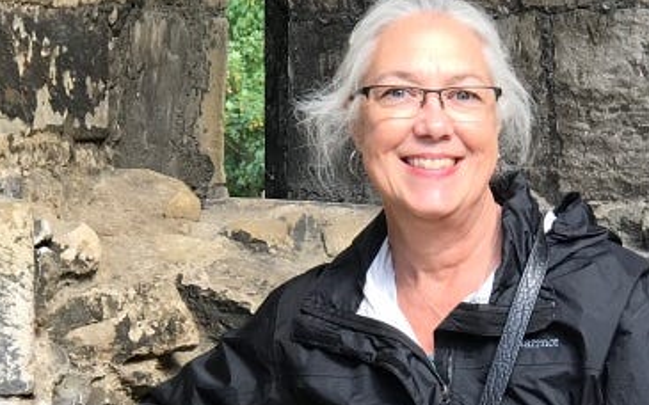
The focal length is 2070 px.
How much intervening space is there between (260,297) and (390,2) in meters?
1.35

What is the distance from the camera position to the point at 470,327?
227cm

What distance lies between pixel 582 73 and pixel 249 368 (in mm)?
1667

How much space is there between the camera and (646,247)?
3880mm

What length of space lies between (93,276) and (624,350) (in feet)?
5.18

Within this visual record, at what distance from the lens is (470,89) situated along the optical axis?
2436 millimetres

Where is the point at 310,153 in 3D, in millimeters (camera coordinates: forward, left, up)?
(4697, 32, 111)

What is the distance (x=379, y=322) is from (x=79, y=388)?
4.08ft

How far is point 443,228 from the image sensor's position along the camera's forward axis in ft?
7.97

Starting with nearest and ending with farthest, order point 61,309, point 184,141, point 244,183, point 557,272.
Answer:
point 557,272
point 61,309
point 184,141
point 244,183

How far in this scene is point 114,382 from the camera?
3617 mm

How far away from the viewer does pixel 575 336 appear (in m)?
2.24

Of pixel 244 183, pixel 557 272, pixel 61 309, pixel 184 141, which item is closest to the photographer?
pixel 557 272

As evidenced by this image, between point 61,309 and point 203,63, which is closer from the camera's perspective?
point 61,309

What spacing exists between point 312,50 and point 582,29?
2.78 feet

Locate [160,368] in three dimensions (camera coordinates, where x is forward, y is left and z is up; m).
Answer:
(3.71, 0.29, -0.30)

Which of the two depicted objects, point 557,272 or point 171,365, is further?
point 171,365

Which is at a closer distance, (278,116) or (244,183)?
(278,116)

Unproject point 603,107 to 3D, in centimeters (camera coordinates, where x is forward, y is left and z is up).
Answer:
(397, -54, 18)

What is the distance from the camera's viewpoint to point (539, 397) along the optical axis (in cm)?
224

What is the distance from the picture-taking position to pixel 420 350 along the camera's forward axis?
2.30 meters

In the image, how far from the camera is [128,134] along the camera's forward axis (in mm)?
4011

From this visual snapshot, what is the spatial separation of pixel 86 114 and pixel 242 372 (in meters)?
1.37
